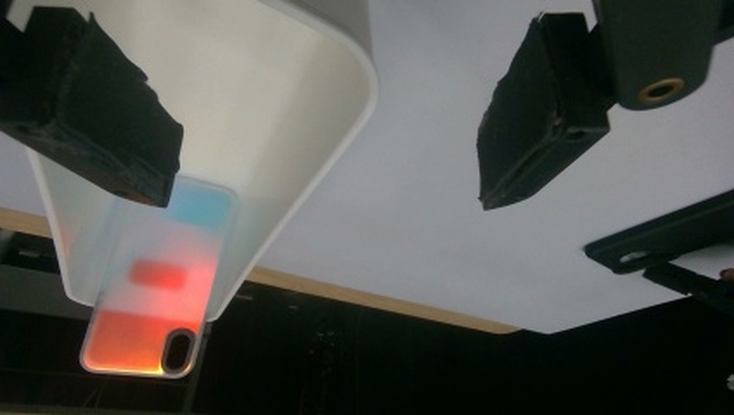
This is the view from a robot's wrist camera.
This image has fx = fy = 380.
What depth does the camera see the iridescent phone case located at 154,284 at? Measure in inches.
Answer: Around 10.8in
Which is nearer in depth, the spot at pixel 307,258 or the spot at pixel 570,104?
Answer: The spot at pixel 570,104
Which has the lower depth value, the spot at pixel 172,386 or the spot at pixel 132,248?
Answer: The spot at pixel 132,248
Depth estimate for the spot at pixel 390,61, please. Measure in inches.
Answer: Around 8.1in
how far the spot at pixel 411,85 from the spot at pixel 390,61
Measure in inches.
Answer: Around 0.8in
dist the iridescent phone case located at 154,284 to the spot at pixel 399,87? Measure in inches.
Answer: Around 8.8in
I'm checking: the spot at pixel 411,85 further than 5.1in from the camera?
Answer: Yes
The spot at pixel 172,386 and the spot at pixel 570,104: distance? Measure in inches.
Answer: Around 68.9in
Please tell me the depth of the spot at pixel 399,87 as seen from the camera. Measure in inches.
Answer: Around 8.7in
